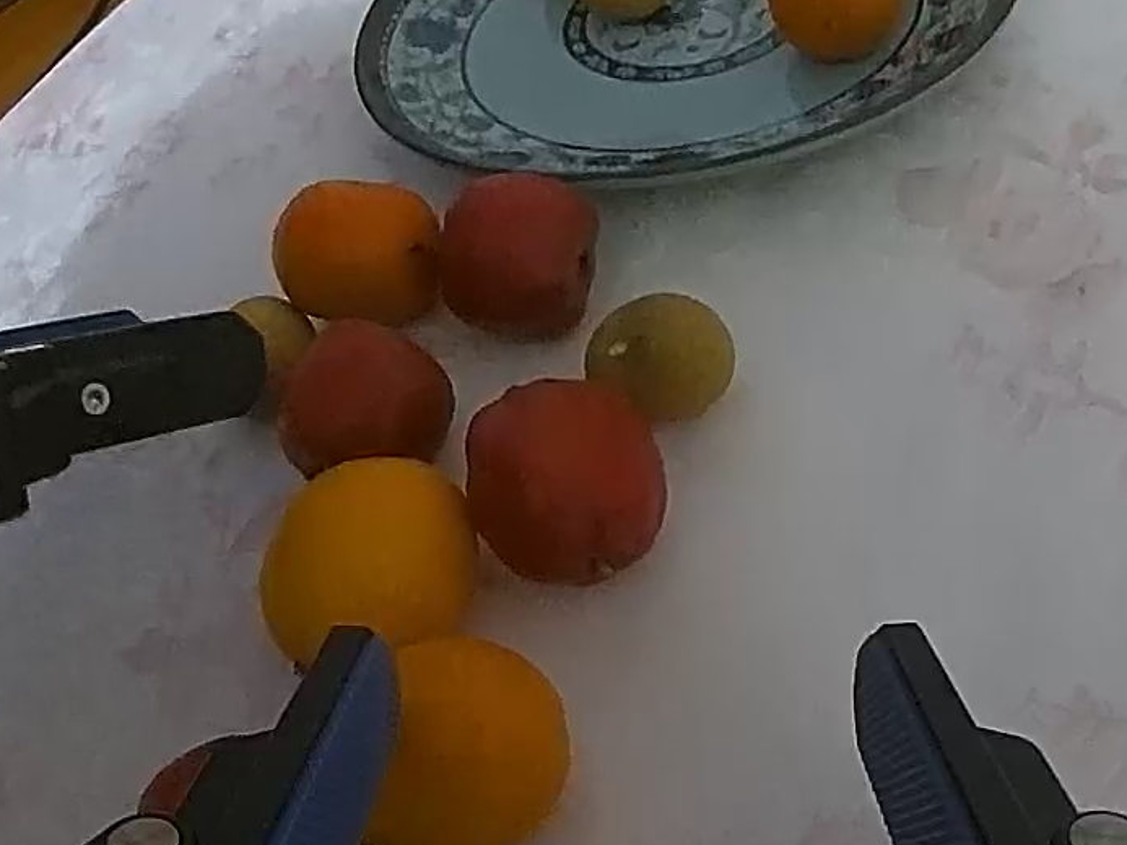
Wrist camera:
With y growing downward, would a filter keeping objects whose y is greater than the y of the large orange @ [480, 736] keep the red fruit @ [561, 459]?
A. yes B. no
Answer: B. no
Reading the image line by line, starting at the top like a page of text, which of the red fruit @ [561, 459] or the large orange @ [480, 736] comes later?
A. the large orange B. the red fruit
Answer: A. the large orange
